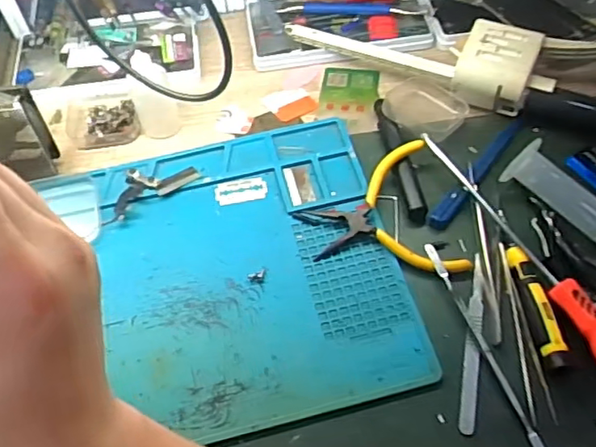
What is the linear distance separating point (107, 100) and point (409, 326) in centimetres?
34.6

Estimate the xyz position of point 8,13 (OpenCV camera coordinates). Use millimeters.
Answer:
(-290, -210, 594)

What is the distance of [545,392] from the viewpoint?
378 mm

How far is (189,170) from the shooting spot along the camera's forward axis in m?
0.504

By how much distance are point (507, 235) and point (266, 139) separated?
0.215 meters

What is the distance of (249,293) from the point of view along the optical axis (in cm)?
43.8

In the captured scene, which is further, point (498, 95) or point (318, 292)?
point (498, 95)

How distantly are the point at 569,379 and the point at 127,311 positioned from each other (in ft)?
1.002

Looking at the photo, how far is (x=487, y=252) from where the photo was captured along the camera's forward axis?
0.437m

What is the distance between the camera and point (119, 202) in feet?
1.603

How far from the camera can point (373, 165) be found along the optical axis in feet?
1.654

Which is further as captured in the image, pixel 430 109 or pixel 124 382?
pixel 430 109

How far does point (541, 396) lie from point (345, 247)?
0.170m

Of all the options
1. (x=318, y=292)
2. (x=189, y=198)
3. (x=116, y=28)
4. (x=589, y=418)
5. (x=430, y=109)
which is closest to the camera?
(x=589, y=418)

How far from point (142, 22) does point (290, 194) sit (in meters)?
0.271

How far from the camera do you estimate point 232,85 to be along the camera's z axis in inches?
22.44

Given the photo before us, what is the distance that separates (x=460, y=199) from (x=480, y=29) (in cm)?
16.5

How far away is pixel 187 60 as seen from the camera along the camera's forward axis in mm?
587

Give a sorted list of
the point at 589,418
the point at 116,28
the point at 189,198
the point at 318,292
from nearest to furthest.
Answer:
1. the point at 589,418
2. the point at 318,292
3. the point at 189,198
4. the point at 116,28

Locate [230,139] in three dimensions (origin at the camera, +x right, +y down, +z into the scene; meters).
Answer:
(-0.060, -0.075, 0.527)

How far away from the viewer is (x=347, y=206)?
1.546 ft

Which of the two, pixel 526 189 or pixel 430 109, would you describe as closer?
pixel 526 189

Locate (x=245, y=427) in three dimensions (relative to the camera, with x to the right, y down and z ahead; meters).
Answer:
(-0.034, 0.132, 0.383)
